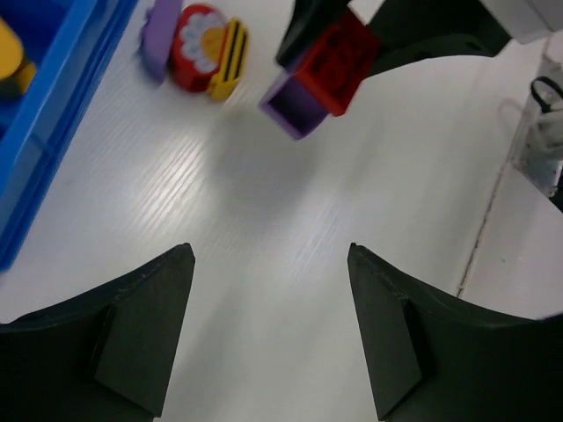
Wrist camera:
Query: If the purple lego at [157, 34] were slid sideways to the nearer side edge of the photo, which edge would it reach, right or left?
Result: left
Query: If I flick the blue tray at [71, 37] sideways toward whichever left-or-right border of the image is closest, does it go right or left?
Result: left
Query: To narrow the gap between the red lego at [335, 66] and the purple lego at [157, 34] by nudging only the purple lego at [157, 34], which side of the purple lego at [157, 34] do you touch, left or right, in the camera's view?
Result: left
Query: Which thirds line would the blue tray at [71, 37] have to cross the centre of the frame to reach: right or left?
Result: right
